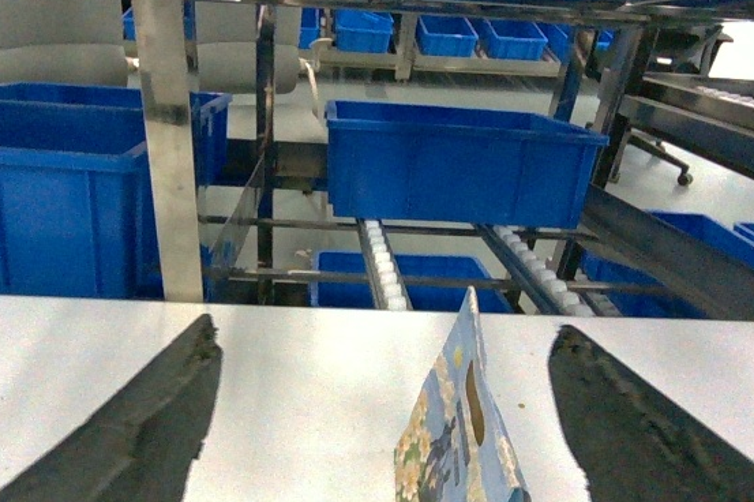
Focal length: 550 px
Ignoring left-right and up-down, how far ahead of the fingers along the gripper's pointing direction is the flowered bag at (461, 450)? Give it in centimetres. 10.3cm
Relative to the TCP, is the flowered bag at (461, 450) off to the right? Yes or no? Yes
